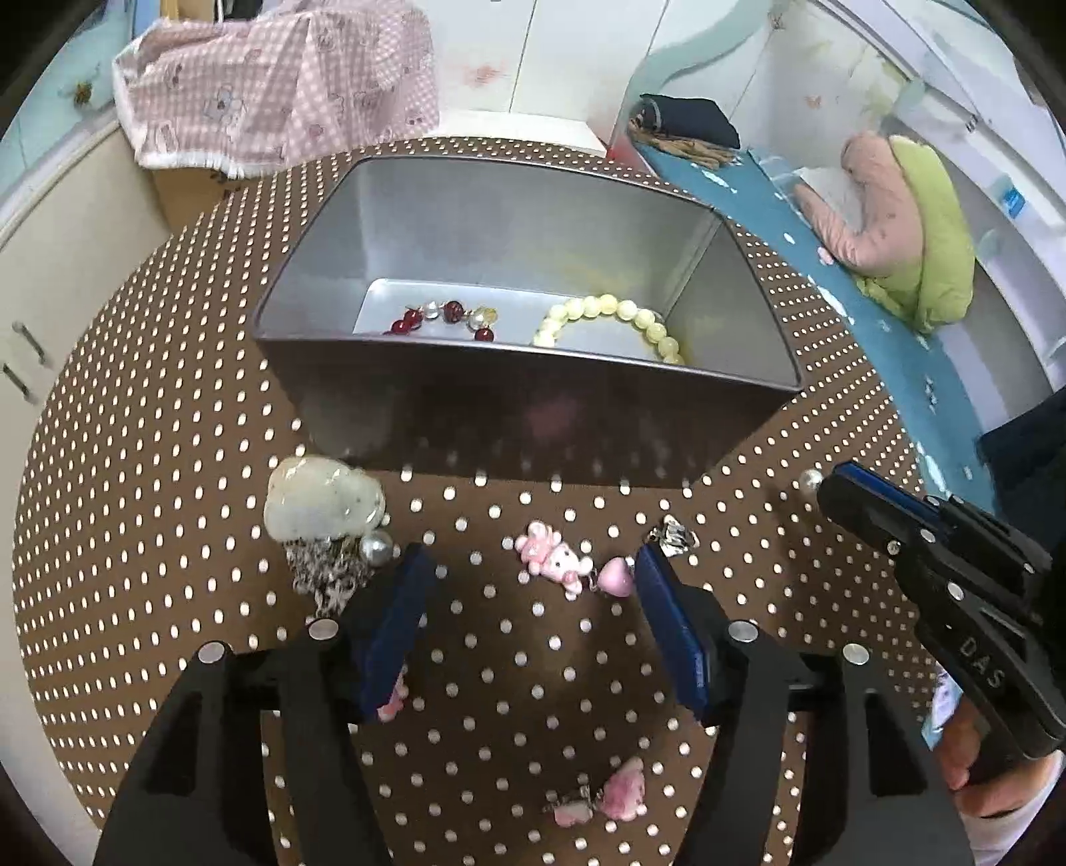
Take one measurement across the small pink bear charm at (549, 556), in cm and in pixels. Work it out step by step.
Real span ~ 2.5 cm
Opposite edges: (519, 536), (582, 577)
Span in the image = sqrt((582 - 519)**2 + (577 - 536)**2) = 75 px
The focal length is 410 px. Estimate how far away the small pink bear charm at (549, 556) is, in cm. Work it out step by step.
Distance = focal length * real span / span in the image = 410 * 2.5 / 75 = 13.7 cm
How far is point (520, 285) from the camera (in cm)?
18.0
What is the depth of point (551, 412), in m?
0.104
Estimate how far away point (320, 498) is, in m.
0.119
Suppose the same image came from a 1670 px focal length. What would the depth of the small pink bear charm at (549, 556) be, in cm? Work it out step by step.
Distance = focal length * real span / span in the image = 1670 * 2.5 / 75 = 55.7 cm
